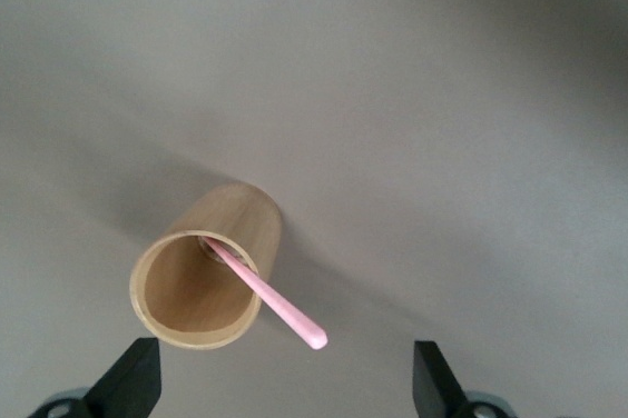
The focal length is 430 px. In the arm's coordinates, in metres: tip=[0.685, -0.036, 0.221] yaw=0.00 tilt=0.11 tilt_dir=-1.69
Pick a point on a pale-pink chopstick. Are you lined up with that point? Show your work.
Pale-pink chopstick: at (302, 325)
Where the gripper would land: (294, 315)
Error right in the image ≈ 0.003 m
Error up in the image ≈ -0.002 m
Image right, in the arm's axes = (cos(yaw), sin(yaw)) = (cos(0.00), sin(0.00)) = (1.000, 0.000)
Image up, in the arm's axes = (-sin(yaw), cos(yaw)) = (0.000, 1.000)
Move = error right × image right + error up × image up = 0.003 × (1.000, 0.000) + (-0.002) × (0.000, 1.000) = (0.003, -0.002) m
New position = tip + move = (0.685, -0.036) + (0.003, -0.002) = (0.688, -0.038) m
Length of the move = √(0.003² + (-0.002)²) = 0.004 m
Lined up (within 0.02 m)? 0.004 < 0.02, so yes
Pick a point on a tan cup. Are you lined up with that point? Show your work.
Tan cup: at (188, 297)
Where the gripper would land: (294, 315)
Error right in the image ≈ -0.085 m
Error up in the image ≈ -0.048 m (as if seen from straight overhead; perspective puts the point's pixel above the landing spot)
Image right, in the arm's axes = (cos(yaw), sin(yaw)) = (cos(0.00), sin(0.00)) = (1.000, 0.000)
Image up, in the arm's axes = (-sin(yaw), cos(yaw)) = (0.000, 1.000)
Move = error right × image right + error up × image up = -0.085 × (1.000, 0.000) + (-0.048) × (0.000, 1.000) = (-0.085, -0.048) m
New position = tip + move = (0.685, -0.036) + (-0.085, -0.048) = (0.600, -0.084) m
Length of the move = √((-0.085)² + (-0.048)²) = 0.098 m
Lined up (within 0.02 m)? 0.098 ≥ 0.02, so no
